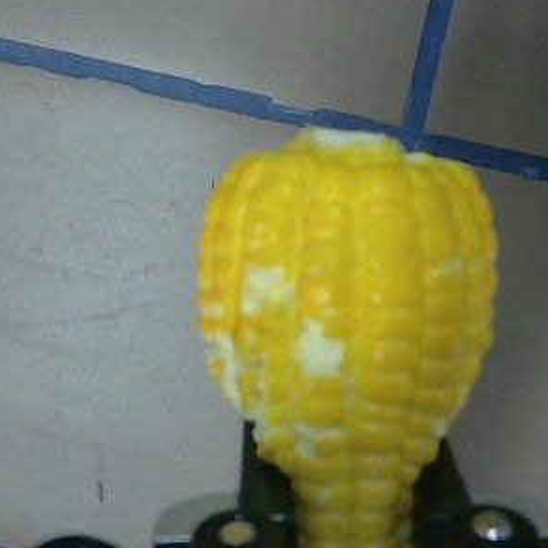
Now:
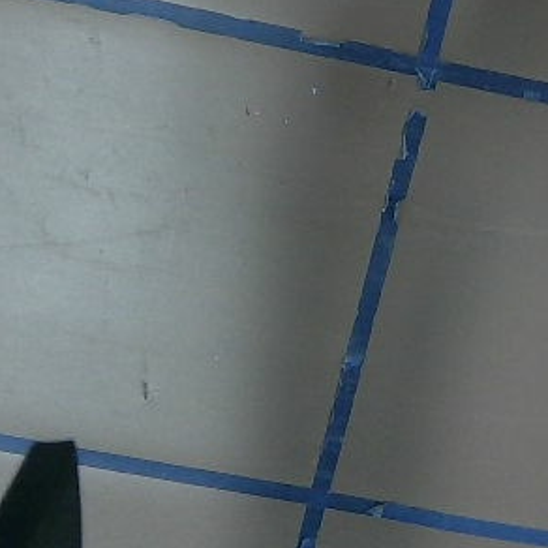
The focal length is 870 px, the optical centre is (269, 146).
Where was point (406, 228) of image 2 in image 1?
hidden
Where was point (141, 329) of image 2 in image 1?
[97, 422]
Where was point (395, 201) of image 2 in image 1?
hidden
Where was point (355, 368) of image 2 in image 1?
hidden
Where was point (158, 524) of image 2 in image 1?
out of view
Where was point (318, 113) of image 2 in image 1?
hidden
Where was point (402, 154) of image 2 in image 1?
hidden
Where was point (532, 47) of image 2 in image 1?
[528, 119]
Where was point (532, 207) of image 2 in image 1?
[532, 298]
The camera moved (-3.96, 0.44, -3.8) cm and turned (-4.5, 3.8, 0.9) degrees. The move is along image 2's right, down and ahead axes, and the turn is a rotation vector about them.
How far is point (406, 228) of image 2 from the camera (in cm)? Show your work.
Match in image 1: hidden, so can't triangulate
Depth by eye ~ 43.1 cm
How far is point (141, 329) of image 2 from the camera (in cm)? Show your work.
Match in image 1: (97, 422)
Lens distortion: small
Corrected for the turn = (97, 422) rotated by (4.5, -3.8, -0.9) degrees = (44, 355)
Shift in x = 44 - 141 = -97 px
Pixels from centre = 44 - 269 = -225 px
Depth = (focal length * move right - pixels from centre * move ahead) / shift = (870 * (-3.96) - (-225) * (-3.8)) / (-97) = (-3445.2 - 855) / (-97) = -4300.2 / (-97) = 44.3 cm
